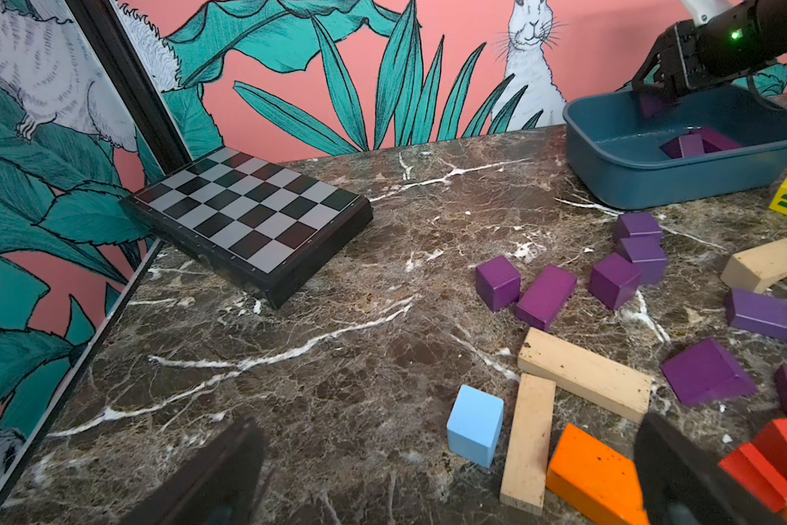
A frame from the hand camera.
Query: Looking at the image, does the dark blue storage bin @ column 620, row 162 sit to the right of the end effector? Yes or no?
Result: yes
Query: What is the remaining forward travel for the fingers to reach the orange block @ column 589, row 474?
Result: Estimated 6.6 centimetres.
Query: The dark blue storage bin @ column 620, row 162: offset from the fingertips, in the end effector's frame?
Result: Move 17.4 centimetres to the right, 3.7 centimetres down and 30.0 centimetres forward.
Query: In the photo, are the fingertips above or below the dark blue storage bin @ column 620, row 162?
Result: The fingertips appear below the dark blue storage bin @ column 620, row 162 in the photo.
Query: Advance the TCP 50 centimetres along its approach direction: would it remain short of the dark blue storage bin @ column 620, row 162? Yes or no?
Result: no
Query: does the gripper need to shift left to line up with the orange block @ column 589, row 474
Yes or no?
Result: no
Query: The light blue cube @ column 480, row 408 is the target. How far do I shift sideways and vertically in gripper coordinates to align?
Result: Aligning the claw with the light blue cube @ column 480, row 408 in the gripper's frame takes 2.2 centimetres to the right and 12.2 centimetres down.
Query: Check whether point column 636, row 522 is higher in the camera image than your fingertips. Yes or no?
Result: No.
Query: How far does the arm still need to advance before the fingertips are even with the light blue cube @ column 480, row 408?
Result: About 10.3 centimetres, forward only.
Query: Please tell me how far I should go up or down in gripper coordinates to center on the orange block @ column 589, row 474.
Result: The up/down offset of the orange block @ column 589, row 474 from the tool axis, in the tool frame, is 12.7 centimetres down.
